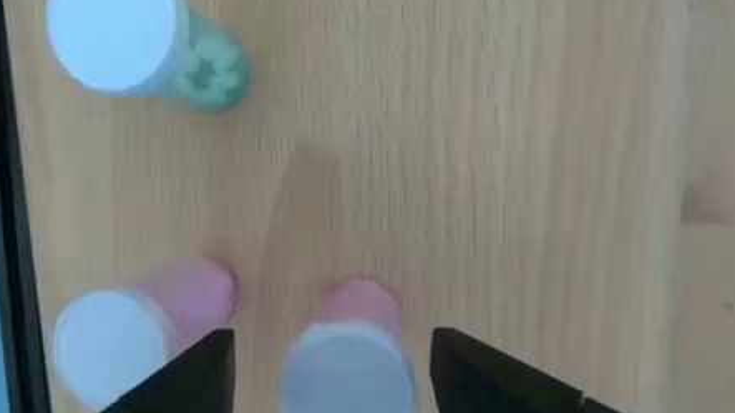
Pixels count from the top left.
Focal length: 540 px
The gap between the jaw tips and the pink bottle is about 0.3 inches.
